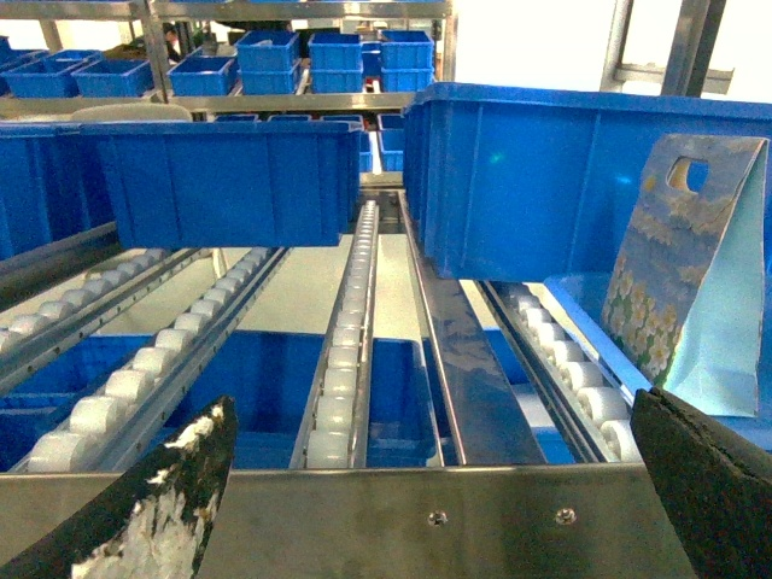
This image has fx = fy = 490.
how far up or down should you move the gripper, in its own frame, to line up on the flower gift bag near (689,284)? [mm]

You'd move 59 millimeters down.

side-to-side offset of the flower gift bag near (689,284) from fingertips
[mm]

Just about 153 millimeters to the right.

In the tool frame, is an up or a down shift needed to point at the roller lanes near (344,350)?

It's down in the gripper's frame.

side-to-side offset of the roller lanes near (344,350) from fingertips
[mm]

Just about 51 millimeters to the left.

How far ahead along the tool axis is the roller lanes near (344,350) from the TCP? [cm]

The roller lanes near (344,350) is 23.5 centimeters ahead.

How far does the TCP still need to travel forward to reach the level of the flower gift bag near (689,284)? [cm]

16.1 centimeters forward.

